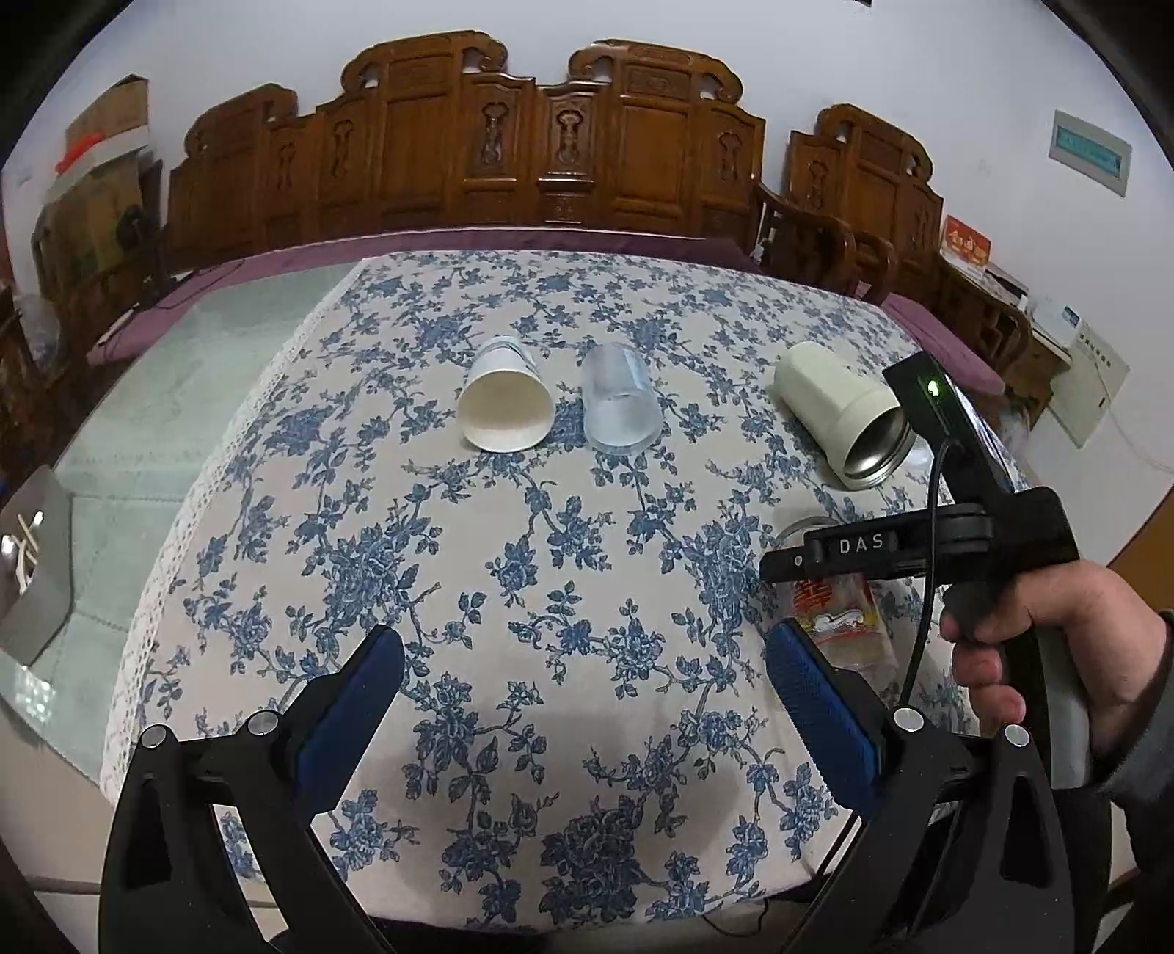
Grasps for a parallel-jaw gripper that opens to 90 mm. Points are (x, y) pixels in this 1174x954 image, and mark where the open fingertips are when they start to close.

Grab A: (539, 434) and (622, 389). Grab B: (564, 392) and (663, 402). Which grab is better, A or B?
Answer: B

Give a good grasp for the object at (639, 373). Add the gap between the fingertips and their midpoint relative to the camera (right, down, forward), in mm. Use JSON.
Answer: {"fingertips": [[564, 398], [665, 399]], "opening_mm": 83, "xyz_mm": [23, -79, 352]}

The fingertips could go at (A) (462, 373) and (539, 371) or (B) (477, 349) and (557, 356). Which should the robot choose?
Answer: A

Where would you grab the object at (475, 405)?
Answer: [[461, 379], [549, 385]]

